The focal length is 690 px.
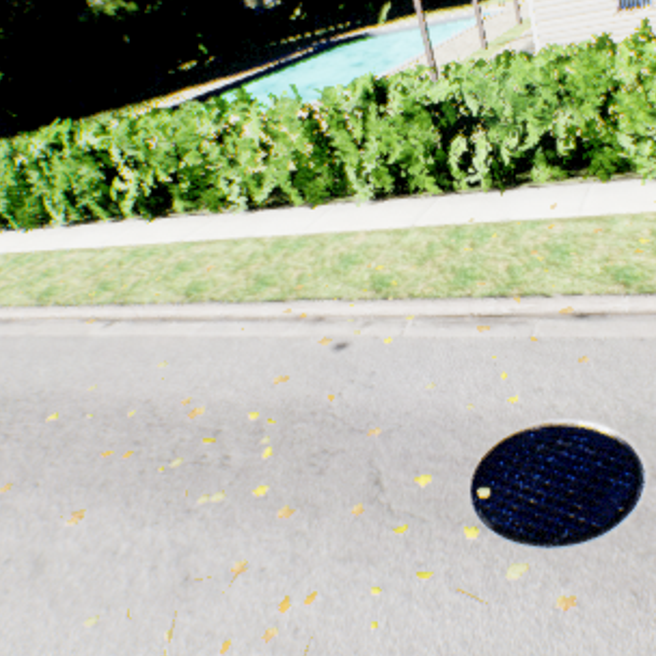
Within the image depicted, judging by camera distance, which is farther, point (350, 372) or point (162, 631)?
point (350, 372)

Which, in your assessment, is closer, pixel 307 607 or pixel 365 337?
pixel 307 607

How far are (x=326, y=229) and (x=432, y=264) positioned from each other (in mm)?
2478

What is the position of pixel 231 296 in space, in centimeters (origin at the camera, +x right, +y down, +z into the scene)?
(-107, -43, 867)

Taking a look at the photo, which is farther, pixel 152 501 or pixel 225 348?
pixel 225 348

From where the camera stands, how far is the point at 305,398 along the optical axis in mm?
6404

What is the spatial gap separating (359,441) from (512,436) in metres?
1.22

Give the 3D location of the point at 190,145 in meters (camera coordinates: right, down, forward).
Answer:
(-2.14, -3.01, 11.54)

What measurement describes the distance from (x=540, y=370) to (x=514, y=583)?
2.08m

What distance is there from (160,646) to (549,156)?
7.07 m

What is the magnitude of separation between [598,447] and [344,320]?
11.3 ft

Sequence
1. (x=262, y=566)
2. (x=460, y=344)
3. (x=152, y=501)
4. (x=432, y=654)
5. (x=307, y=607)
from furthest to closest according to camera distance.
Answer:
1. (x=460, y=344)
2. (x=152, y=501)
3. (x=262, y=566)
4. (x=307, y=607)
5. (x=432, y=654)

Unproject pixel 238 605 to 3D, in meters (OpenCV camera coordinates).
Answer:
(-0.48, 1.63, 4.61)

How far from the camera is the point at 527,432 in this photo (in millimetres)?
5027

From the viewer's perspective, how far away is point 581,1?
50.4 ft

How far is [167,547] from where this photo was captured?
208 inches

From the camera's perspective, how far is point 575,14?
51.2 ft

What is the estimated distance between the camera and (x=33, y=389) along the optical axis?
8.27 meters

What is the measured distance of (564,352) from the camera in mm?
5728

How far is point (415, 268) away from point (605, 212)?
7.78 ft

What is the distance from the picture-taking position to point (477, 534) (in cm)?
439

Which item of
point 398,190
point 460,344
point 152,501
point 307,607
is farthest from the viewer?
point 398,190

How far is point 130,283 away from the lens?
33.2ft
